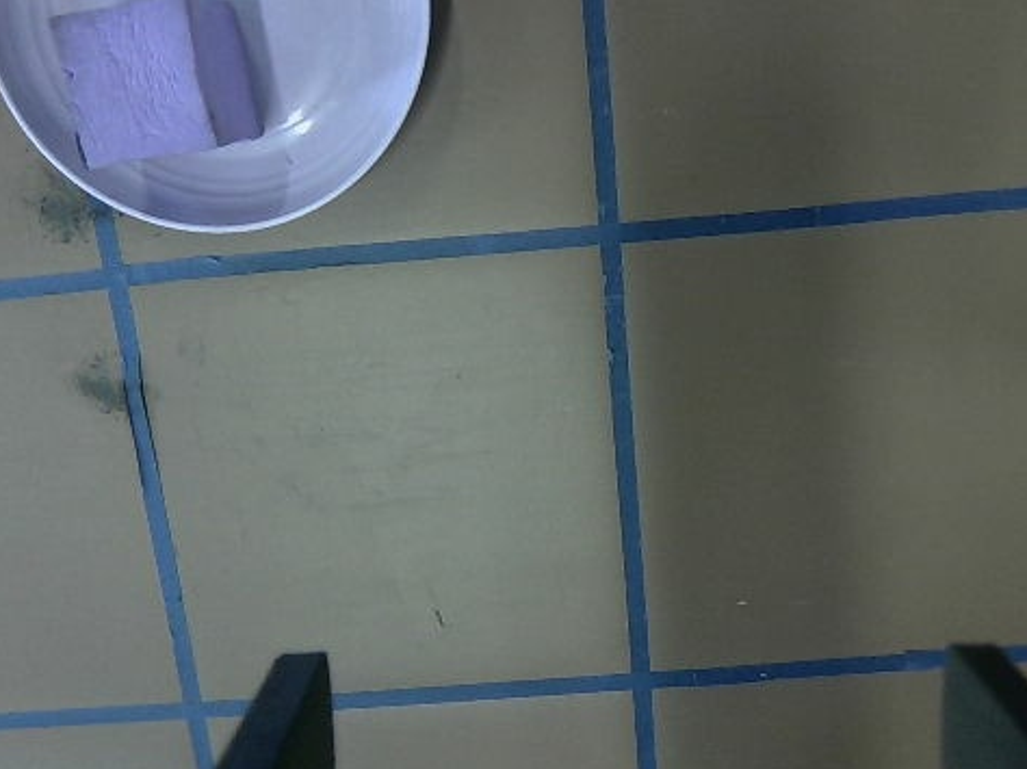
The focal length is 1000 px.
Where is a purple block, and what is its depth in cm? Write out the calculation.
Position in the image: (159, 76)
Edges: (69, 95), (248, 59)
Span in the image = sqrt((248 - 69)^2 + (95 - 59)^2) = 183 px
Real span ≈ 7.6 cm
Distance from the camera = focal length * real span / span in the image = 1000 * 7.6 / 183 = 41.5 cm
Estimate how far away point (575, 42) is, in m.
0.45
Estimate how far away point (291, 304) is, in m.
0.48
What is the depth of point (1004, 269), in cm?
47.3
